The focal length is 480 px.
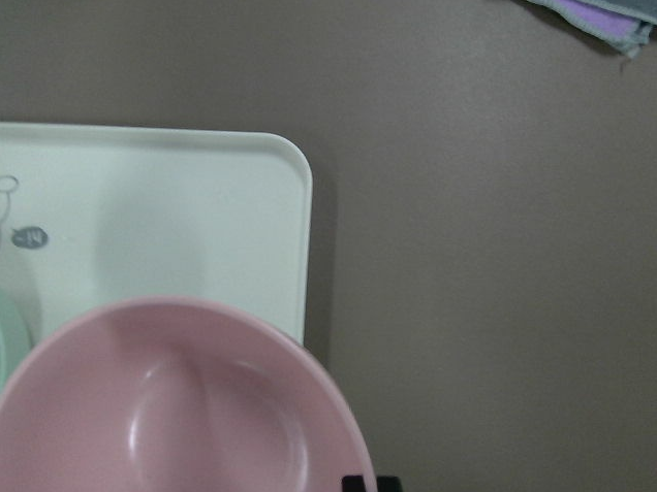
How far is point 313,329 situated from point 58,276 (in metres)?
0.186

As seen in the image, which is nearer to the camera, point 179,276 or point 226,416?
point 226,416

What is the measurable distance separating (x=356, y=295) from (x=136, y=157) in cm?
18.5

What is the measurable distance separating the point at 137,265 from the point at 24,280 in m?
0.085

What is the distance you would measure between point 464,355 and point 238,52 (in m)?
0.264

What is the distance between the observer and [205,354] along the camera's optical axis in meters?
0.199

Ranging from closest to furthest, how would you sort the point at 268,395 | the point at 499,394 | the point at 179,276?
the point at 268,395, the point at 499,394, the point at 179,276

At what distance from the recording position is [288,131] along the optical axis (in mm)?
336

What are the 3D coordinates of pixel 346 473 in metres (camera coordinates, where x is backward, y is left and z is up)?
(-0.173, -0.007, -0.083)

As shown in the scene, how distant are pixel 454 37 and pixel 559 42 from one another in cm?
7.1

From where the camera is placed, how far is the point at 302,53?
0.341 metres

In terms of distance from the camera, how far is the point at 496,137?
322 mm

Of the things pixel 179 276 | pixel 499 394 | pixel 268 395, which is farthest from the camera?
pixel 179 276

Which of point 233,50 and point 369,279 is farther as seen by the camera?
point 233,50

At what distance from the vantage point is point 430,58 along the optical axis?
13.07 inches

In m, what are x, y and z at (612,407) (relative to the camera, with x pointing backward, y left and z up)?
(-0.299, -0.178, -0.102)

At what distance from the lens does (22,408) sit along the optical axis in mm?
175

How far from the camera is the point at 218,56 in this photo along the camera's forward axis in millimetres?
347

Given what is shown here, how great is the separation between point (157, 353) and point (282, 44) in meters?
0.242

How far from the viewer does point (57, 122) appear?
354 millimetres

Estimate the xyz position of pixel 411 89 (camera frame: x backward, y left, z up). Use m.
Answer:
(-0.331, -0.058, 0.109)

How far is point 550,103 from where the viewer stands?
321 mm
